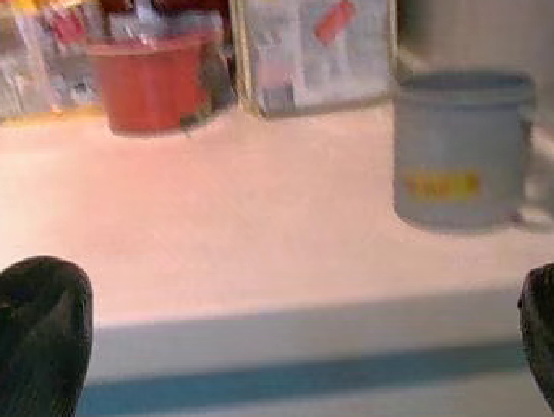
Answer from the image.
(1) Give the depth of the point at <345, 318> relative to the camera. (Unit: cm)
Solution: about 31.9 cm
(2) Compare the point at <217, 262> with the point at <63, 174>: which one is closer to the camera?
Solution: the point at <217, 262>
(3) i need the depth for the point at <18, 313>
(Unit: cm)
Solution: about 7.4 cm
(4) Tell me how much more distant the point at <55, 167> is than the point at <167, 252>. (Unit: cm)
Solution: about 16.2 cm
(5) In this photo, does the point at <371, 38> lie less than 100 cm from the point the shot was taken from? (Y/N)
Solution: Y
